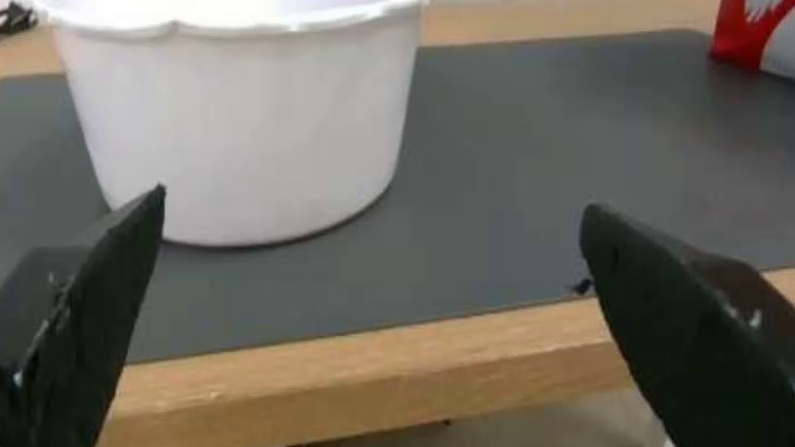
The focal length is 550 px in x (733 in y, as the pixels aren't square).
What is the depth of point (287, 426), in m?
0.23
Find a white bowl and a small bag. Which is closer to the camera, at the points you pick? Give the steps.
White bowl: pixel (241, 81), depth ≈ 24.2 cm
Small bag: pixel (794, 5), depth ≈ 45.2 cm
Depths: 24.2 < 45.2
Closer to the camera: white bowl
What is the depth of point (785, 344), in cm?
7.9
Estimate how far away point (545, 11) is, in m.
0.76
